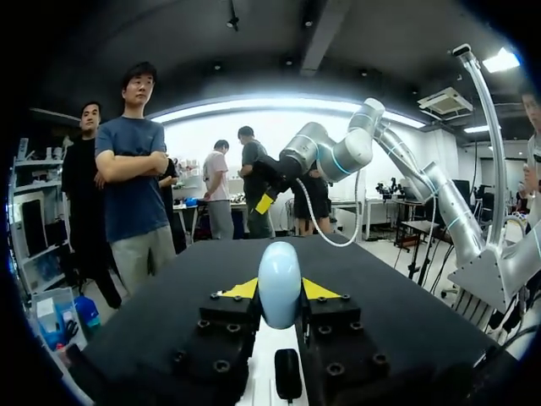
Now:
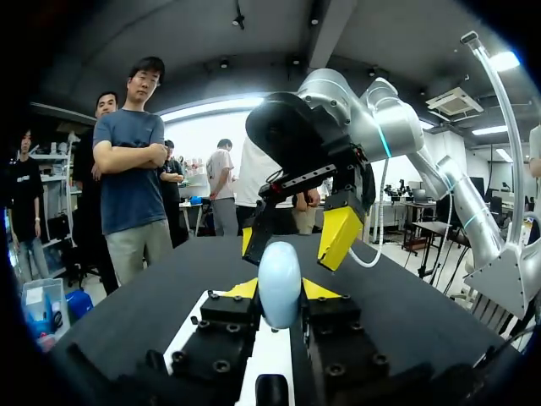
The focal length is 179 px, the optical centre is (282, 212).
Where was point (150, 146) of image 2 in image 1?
[151, 154]
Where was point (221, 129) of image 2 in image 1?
[217, 130]
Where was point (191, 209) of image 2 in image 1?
[186, 211]
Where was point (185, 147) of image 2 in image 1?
[179, 149]
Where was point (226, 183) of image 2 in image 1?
[220, 185]
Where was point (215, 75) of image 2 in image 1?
[210, 77]
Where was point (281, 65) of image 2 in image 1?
[275, 66]
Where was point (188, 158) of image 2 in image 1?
[183, 160]
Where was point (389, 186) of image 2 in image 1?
[380, 184]
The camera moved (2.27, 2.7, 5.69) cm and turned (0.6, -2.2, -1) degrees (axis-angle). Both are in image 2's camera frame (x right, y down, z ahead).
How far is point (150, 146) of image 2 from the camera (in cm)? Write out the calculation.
In image 1: (151, 154)
Lens distortion: too large to triangulate
Depth ≈ 58.6 cm
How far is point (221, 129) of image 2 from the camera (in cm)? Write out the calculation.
In image 1: (217, 130)
Lens distortion: too large to triangulate
Depth ≈ 297.6 cm
